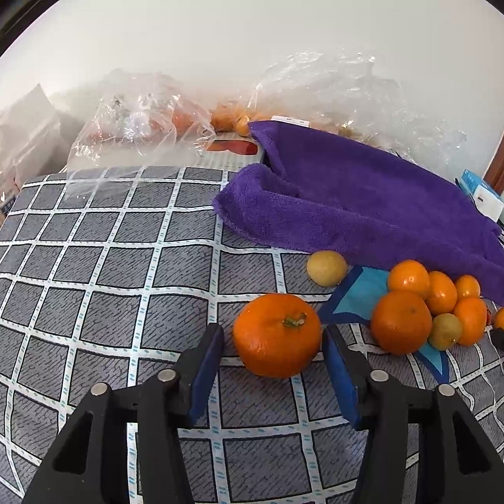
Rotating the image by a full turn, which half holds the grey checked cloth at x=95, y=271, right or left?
left
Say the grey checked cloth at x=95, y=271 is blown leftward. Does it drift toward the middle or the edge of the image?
the edge
